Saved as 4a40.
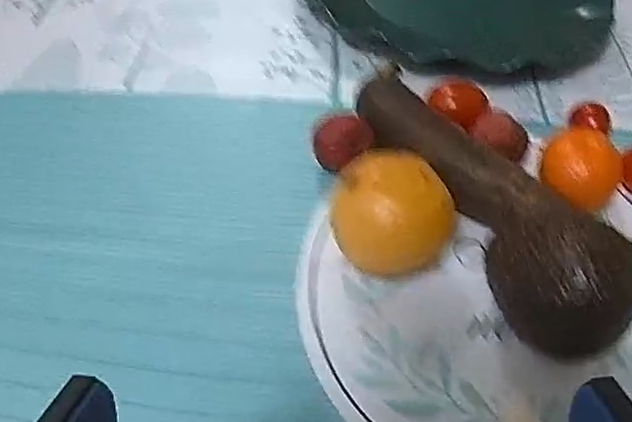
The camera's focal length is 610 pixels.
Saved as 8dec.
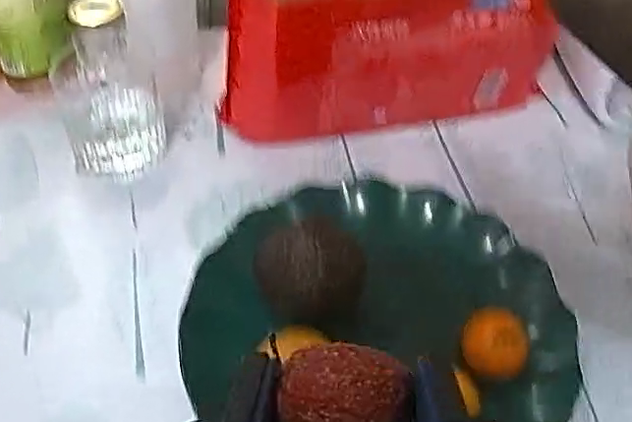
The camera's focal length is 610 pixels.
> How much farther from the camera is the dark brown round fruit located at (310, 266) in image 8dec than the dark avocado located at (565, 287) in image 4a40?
10.9 cm
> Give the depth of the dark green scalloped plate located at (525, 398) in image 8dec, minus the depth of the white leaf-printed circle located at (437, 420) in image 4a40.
10.3 cm
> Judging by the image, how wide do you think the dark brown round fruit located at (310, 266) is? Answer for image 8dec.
Approx. 6.5 cm
